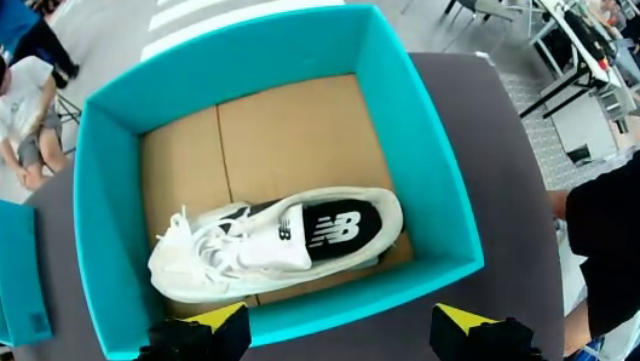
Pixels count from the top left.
Prompt: Looking at the shoe seen at (242, 250), how wide is it? Tell me briefly.
Response: The shoe seen at (242, 250): about 2.9 in.

Prompt: Determine the distance from the tongue seen at (274, 245) to the teal shoebox seen at (298, 45). Tell me briefly.
Response: My estimate is 9.2 in.

Prompt: Quick one: depth of the black insole seen at (339, 227)? Tell me briefly.
Response: 10.7 in from the camera.

Prompt: ok so the tongue seen at (274, 245) and the teal shoebox seen at (298, 45), which one is further away from the camera in this shot
Tell me briefly.
Response: The teal shoebox is more distant.

Prompt: Estimate, in the real 3D scene, the distance from the black insole seen at (339, 227) to the shoe seen at (242, 250). Tell me briefly.
Response: 4.2 in or so.

Prompt: I'd like the distance from the camera to the shoe seen at (242, 250). Tell me briefly.
Response: Looks like 8.3 in.

